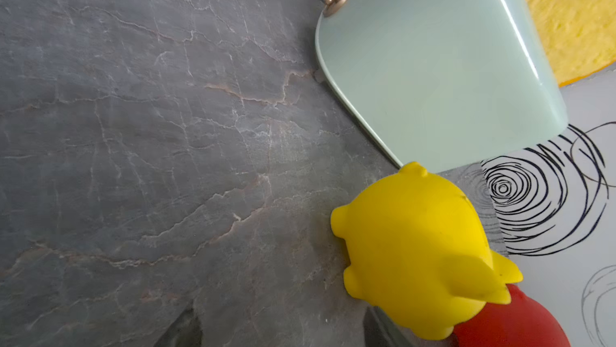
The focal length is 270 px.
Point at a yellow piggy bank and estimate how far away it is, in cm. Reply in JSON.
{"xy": [426, 268], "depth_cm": 18.2}
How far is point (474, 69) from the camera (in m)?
0.23
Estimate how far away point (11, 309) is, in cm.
10.9
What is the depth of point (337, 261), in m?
0.24
